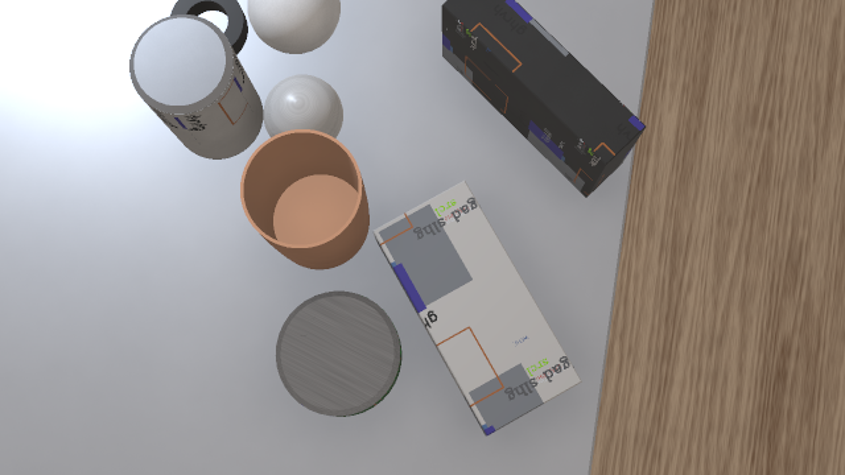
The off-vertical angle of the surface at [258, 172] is 0°.
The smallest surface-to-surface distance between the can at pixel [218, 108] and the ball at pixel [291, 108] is 0.5 cm.
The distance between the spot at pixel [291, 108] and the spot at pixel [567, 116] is 18.9 cm.
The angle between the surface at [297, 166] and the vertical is 2°.
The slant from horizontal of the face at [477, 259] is 0°.
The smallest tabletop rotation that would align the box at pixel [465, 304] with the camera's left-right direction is 61°.
